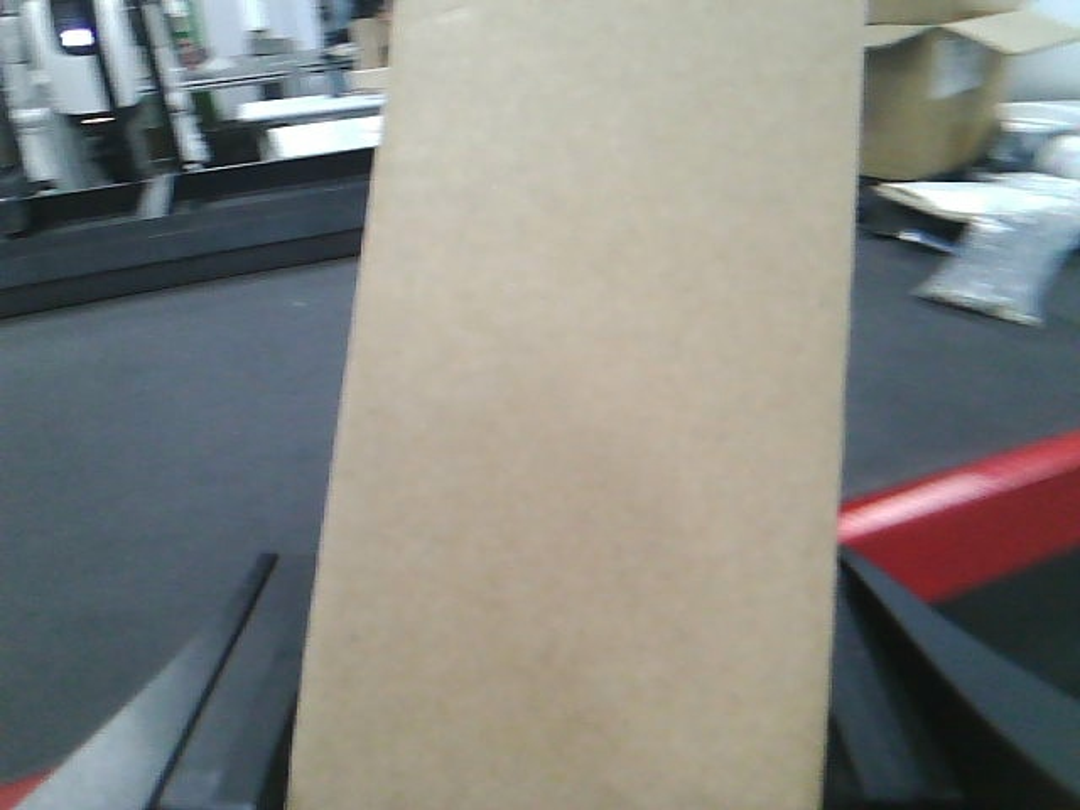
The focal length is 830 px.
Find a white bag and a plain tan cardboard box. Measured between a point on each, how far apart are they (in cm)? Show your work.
White bag: at (1006, 262), depth ≈ 92.2 cm
Plain tan cardboard box: at (591, 422), depth ≈ 8.1 cm
Offset in the image plane ≈ 52.2 cm
Depth offset = 92.2 - 8.1 = 84.1 cm
Total distance = √(offset in the image plane² + depth offset²) = √(52.2² + 84.1²) = 99.0 cm
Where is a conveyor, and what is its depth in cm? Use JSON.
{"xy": [152, 441], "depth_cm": 81.0}
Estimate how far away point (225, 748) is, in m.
0.076
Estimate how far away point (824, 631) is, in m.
0.079
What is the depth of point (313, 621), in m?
0.080
